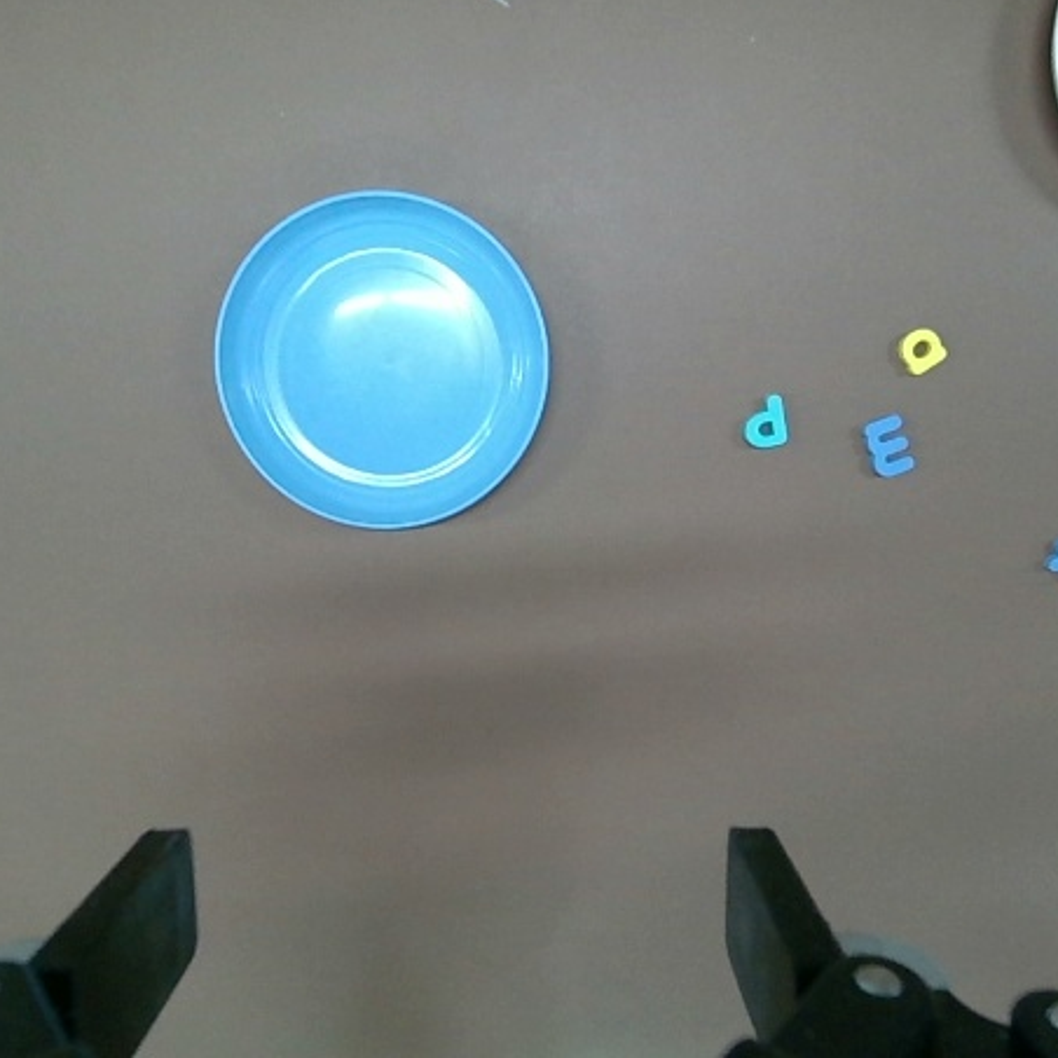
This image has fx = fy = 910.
### What's the minimum gripper opening that fits around the blue plate seen at (385, 356) (inches)? Digits only.
7.9

### From where this photo was taken, how far away is the blue plate seen at (385, 356) (inches)? Digits only.
21.9

